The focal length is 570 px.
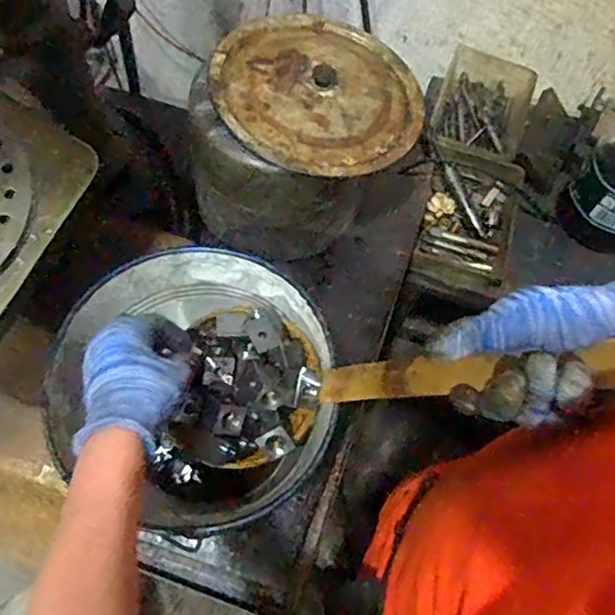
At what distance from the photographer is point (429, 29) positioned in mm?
1288

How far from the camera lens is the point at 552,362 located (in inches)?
12.74

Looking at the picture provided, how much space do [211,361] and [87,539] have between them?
7.86 inches

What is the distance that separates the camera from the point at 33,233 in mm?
497

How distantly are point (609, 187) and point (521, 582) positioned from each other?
0.87 meters

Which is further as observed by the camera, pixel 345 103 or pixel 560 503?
pixel 345 103

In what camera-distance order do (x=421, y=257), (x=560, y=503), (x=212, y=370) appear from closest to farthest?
(x=560, y=503) < (x=212, y=370) < (x=421, y=257)

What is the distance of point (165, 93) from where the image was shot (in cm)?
135.8

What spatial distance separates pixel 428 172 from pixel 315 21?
1.389 feet

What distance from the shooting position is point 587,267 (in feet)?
3.53

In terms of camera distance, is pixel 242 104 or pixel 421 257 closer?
pixel 242 104

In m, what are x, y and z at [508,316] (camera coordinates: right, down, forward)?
(0.113, 0.005, 0.323)

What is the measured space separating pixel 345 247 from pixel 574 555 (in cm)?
58.8

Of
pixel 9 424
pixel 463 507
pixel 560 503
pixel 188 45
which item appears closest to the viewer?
pixel 560 503

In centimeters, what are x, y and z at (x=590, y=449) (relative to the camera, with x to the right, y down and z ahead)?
(15.0, 7.5, 30.3)

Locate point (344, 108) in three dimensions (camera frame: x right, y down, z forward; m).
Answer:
(0.043, -0.233, 0.672)

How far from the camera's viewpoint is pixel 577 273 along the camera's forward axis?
3.531 feet

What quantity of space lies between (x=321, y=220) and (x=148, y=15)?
69.1cm

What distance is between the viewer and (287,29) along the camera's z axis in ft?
2.35

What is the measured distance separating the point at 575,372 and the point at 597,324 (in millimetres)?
32

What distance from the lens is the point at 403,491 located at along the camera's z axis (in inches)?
21.35

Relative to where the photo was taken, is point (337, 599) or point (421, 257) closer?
point (337, 599)

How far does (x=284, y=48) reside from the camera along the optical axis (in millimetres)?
695
